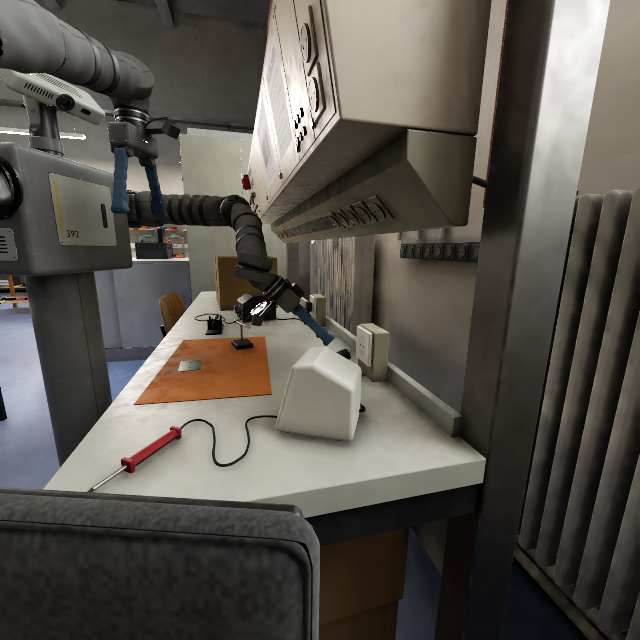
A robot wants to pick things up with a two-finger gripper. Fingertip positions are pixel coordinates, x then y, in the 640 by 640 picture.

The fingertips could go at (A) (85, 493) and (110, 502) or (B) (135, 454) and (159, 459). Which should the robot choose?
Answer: B

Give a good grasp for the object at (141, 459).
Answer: [[145, 444], [178, 449]]

